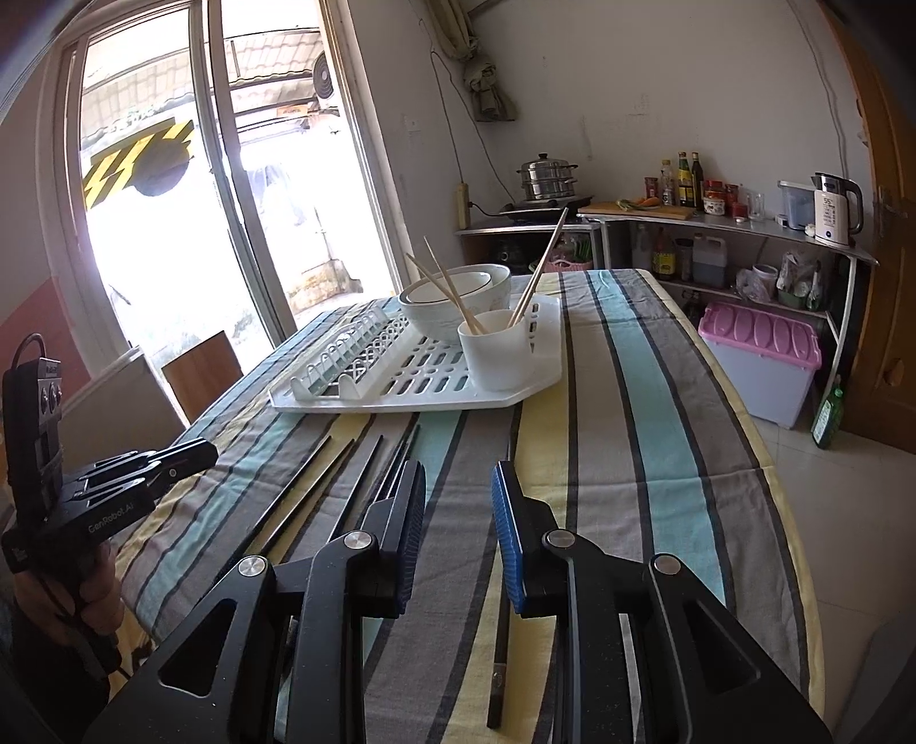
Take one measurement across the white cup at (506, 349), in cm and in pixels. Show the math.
Real size ≈ 6.2 cm
Edge pixels: (466, 360), (530, 344)
Apparent size = √((530 − 466)² + (360 − 344)²) = 66 px
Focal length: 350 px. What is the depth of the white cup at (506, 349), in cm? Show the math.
Depth = focal length × real size ÷ apparent size = 350 × 6.2 ÷ 66 = 32.9 cm
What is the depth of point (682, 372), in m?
0.31
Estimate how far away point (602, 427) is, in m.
0.28
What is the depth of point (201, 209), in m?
0.95
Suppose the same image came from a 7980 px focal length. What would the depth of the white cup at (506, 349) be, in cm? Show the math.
Depth = focal length × real size ÷ apparent size = 7980 × 6.2 ÷ 66 = 749.6 cm
